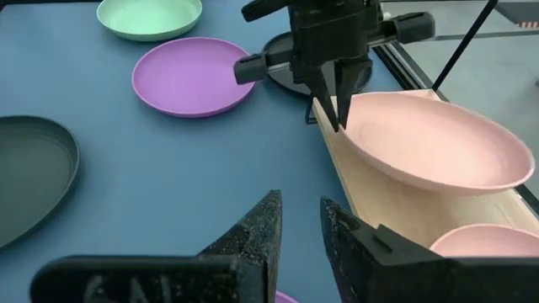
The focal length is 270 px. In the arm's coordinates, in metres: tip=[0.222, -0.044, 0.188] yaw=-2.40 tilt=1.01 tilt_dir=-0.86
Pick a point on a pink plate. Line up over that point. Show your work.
Pink plate: pixel (427, 141)
Spot straight below the gripper: (270, 294)
Offset right in the picture ~ 0.187 m
Offset up in the picture ~ 0.158 m
Picture right, in the arm's axes = (cos(yaw), sin(yaw)) = (cos(-2.40), sin(-2.40)) = (-0.737, -0.675)
Picture up, in the arm's axes = (-sin(yaw), cos(yaw)) = (0.675, -0.737)
Move = offset right * picture right + offset up * picture up = 0.187 * (-0.737, -0.675) + 0.158 * (0.675, -0.737) = (-0.031, -0.243) m
Goal = tip + move = (0.222, -0.044) + (-0.031, -0.243) = (0.191, -0.287) m
Length of the move = sqrt((-0.031)**2 + (-0.243)**2) = 0.245 m
Lined up before moving (within 0.02 m)? 0.245 >= 0.02, so no
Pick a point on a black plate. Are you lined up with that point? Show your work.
Black plate: pixel (40, 154)
Spot straight below the gripper: (270, 294)
Offset right in the picture ~ -0.293 m
Offset up in the picture ~ 0.152 m
Picture right, in the arm's axes = (cos(yaw), sin(yaw)) = (cos(-2.40), sin(-2.40)) = (-0.737, -0.675)
Picture up, in the arm's axes = (-sin(yaw), cos(yaw)) = (0.675, -0.737)
Move = offset right * picture right + offset up * picture up = -0.293 * (-0.737, -0.675) + 0.152 * (0.675, -0.737) = (0.319, 0.086) m
Goal = tip + move = (0.222, -0.044) + (0.319, 0.086) = (0.541, 0.042) m
Length of the move = sqrt(0.319**2 + 0.086**2) = 0.330 m
Lined up (within 0.02 m)? 0.330 >= 0.02, so no
